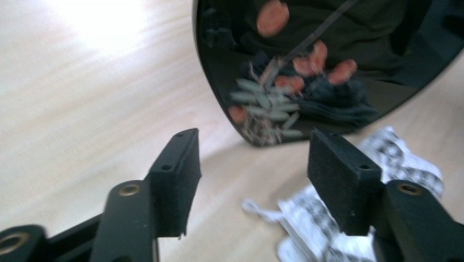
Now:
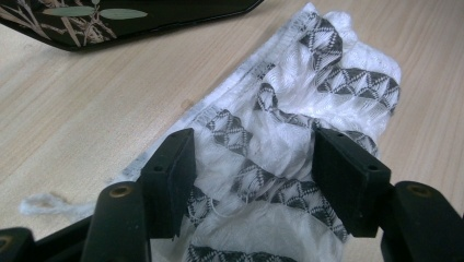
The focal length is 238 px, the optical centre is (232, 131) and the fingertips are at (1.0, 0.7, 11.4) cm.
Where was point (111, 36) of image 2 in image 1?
[278, 142]
